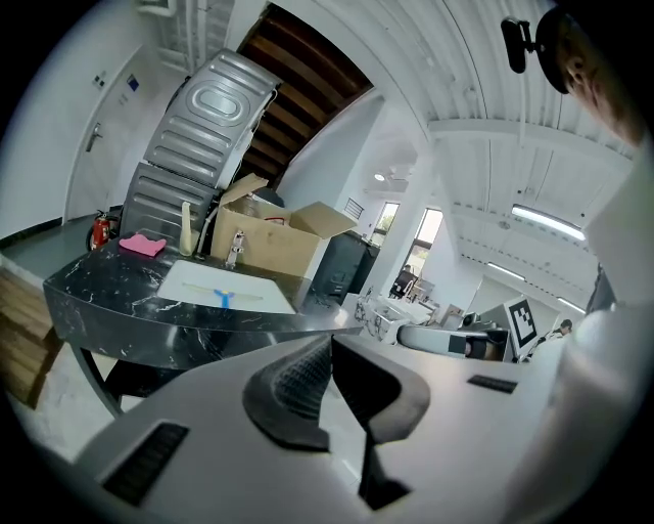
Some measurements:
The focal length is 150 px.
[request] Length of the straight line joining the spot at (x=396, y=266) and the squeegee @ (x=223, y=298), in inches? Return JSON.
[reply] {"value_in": 63.0}
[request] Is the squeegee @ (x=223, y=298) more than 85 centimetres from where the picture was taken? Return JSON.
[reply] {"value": false}
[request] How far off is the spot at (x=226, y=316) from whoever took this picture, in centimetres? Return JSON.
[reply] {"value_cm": 33.2}
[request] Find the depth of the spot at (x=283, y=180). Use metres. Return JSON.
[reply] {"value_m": 2.283}
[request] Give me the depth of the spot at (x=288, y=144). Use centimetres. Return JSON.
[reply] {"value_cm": 171.8}
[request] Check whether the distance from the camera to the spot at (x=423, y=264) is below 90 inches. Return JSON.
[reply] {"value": false}
